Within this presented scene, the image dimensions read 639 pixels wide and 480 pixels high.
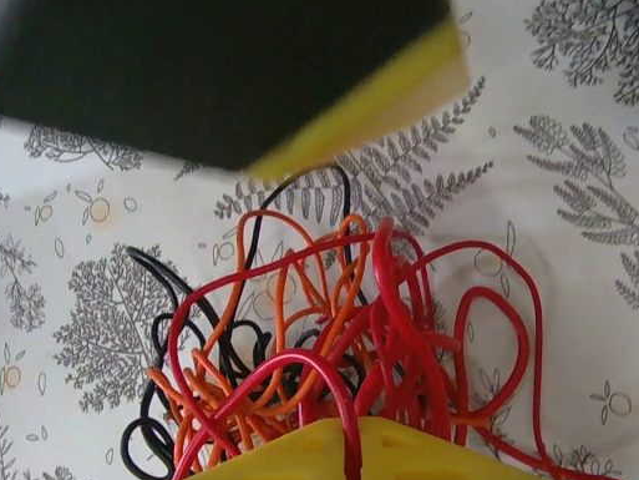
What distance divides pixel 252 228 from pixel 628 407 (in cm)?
12.6

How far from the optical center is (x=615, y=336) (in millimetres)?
129

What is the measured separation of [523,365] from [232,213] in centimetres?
10.6

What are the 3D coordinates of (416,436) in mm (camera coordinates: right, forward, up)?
(16, 79, -33)

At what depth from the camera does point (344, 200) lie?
0.527ft

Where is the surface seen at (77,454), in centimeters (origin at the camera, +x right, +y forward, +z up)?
(-8.6, 17.5, -7.7)

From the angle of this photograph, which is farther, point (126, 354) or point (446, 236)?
point (126, 354)

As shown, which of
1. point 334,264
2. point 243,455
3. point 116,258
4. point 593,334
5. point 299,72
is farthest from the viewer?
point 116,258

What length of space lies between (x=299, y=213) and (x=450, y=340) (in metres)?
0.070

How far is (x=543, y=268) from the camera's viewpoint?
138 millimetres

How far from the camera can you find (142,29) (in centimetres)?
4.7

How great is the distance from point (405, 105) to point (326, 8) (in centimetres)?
1.6

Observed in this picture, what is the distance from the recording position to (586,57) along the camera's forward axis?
0.475 feet

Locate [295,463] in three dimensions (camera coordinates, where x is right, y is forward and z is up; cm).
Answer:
(-0.4, 7.2, -3.4)

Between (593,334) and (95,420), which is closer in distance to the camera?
(593,334)

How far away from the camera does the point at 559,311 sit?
135mm

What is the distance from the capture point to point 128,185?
0.188m

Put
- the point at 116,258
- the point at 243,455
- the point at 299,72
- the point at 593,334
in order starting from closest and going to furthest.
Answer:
the point at 299,72 → the point at 243,455 → the point at 593,334 → the point at 116,258

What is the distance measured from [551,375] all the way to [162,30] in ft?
0.430

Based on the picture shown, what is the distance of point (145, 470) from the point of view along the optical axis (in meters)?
0.166

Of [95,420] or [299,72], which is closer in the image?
[299,72]

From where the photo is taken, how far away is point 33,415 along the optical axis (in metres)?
0.184

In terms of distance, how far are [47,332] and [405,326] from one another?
148mm
